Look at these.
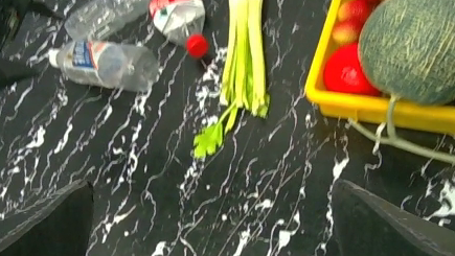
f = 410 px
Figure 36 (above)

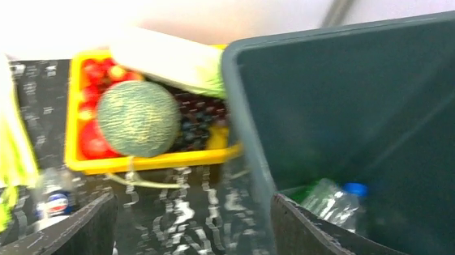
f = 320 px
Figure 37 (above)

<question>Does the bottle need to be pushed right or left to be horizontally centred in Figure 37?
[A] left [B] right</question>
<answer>A</answer>
